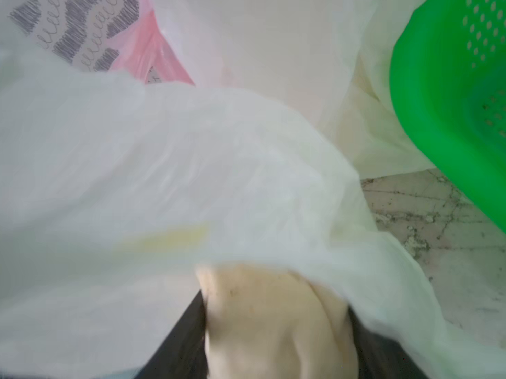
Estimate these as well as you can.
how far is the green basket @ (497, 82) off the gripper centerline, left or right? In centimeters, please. Right 17.3 cm.
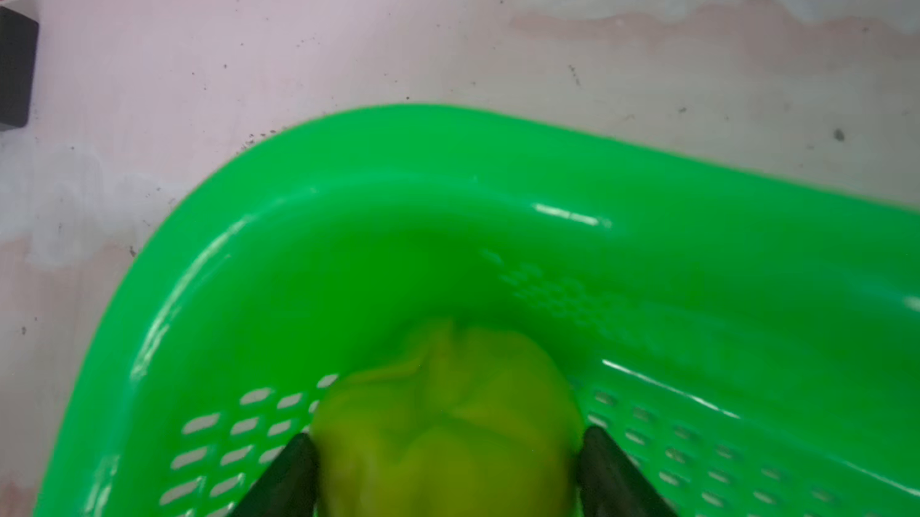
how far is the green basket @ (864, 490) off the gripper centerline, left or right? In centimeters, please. Right 10.9 cm.
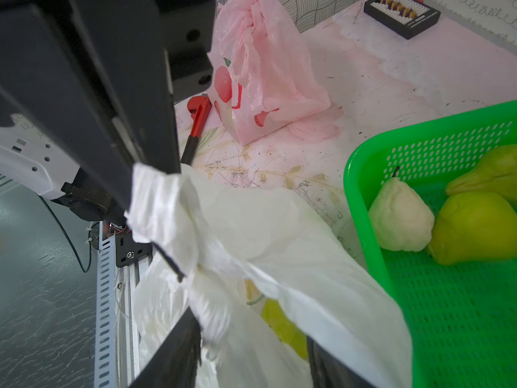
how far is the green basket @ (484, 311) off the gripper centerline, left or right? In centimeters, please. Right 26.5 cm.
